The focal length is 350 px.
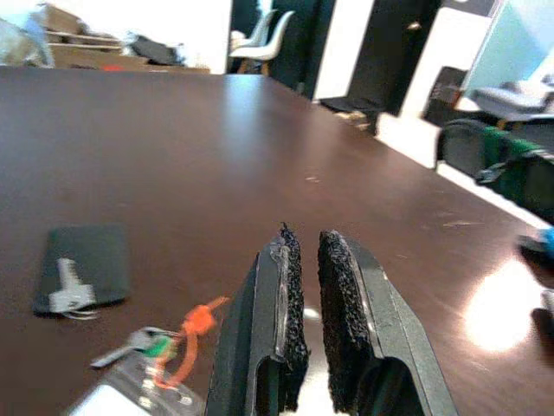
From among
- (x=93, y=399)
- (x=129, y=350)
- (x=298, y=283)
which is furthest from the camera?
(x=129, y=350)

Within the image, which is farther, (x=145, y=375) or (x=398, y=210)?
(x=398, y=210)

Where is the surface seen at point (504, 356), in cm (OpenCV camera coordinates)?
(18.4, 12.3, 28.6)

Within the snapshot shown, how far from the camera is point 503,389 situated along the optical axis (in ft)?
0.851

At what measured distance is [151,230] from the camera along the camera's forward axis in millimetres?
347

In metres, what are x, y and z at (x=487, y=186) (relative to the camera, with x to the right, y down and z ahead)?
(0.508, -0.045, 0.850)

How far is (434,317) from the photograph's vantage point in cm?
31.1

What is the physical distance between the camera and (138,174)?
0.432m

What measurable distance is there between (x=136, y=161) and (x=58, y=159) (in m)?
0.090

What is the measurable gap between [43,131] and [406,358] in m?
0.563

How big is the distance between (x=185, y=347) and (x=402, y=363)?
210 millimetres

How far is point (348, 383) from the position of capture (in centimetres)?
7.2

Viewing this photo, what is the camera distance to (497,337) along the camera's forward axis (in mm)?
303

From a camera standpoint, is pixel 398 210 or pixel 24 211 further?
pixel 398 210

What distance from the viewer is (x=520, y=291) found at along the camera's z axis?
0.363 metres

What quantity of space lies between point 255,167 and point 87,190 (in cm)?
21.5

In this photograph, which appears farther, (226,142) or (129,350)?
(226,142)

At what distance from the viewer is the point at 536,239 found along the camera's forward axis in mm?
455

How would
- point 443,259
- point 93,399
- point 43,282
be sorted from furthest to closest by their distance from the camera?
point 443,259, point 43,282, point 93,399

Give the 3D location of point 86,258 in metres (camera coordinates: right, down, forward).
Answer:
(-0.162, 0.045, 0.298)

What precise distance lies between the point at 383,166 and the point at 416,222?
16.1cm

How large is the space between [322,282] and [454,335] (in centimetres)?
25.4

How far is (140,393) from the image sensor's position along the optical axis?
0.702ft
